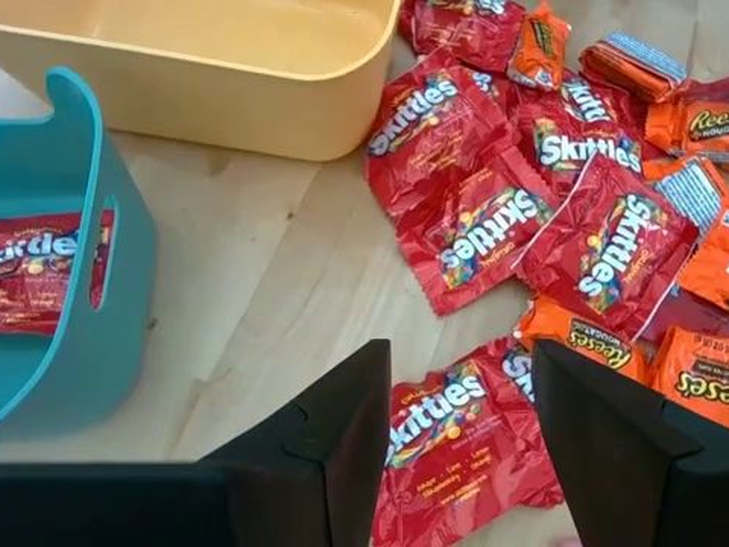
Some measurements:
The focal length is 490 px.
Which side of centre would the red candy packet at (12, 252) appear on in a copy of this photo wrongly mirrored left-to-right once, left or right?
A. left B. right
B
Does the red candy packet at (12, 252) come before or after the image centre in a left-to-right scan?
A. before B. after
A
